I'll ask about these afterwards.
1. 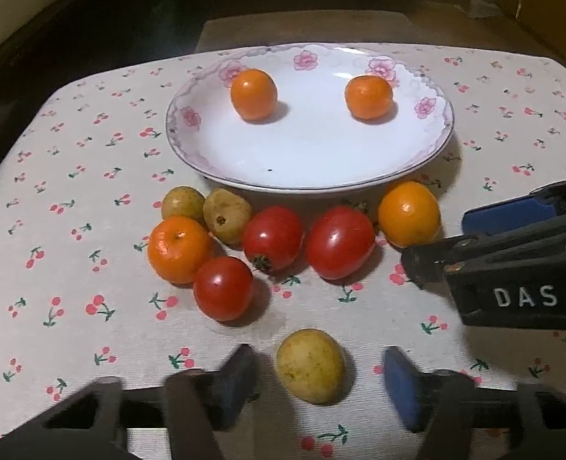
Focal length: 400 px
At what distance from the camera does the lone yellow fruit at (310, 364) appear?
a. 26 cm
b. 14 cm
b

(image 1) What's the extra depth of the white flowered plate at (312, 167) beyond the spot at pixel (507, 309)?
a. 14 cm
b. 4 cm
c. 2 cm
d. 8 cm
a

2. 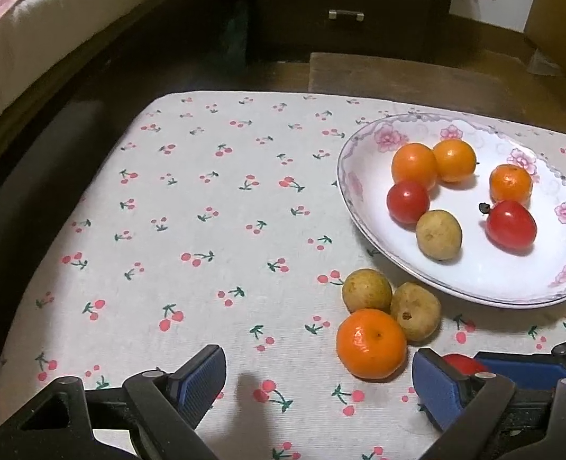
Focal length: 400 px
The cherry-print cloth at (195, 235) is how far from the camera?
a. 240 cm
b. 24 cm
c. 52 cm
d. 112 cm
b

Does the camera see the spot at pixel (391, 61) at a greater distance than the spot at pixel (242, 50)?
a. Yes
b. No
b

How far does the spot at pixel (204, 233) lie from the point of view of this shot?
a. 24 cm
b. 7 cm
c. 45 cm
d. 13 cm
a

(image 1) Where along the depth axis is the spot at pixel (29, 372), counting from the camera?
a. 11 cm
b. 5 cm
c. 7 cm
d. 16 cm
d

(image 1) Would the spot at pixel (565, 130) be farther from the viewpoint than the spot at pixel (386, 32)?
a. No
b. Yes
a

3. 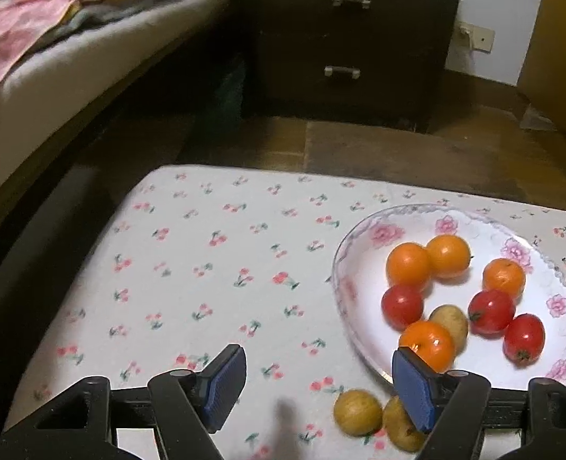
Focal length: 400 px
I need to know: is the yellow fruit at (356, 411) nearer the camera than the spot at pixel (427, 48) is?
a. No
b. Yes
b

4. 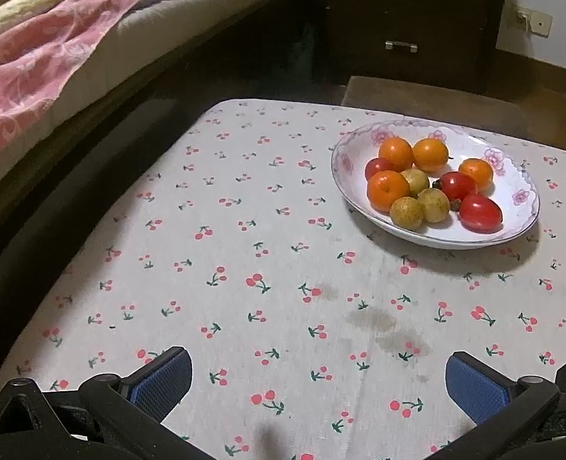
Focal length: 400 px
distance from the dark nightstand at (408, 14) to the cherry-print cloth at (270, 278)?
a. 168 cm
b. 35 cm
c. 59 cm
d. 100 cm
d

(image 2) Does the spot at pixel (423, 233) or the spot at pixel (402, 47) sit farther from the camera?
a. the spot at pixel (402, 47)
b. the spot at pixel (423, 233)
a

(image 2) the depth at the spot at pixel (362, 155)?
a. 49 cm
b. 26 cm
b

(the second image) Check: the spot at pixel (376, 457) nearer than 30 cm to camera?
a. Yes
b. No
a

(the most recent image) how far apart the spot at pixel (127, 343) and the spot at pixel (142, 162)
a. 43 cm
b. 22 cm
b

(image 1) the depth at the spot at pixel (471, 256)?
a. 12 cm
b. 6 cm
a

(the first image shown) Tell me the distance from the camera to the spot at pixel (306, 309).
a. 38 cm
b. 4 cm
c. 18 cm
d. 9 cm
c

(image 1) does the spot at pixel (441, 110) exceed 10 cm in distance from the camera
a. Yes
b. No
a

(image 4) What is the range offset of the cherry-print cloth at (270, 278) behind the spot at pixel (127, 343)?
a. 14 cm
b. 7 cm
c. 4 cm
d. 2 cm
c

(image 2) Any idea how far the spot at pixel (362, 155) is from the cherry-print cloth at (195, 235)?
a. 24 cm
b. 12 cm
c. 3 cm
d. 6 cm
b

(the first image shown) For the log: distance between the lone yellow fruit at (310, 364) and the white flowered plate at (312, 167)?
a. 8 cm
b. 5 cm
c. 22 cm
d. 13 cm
d

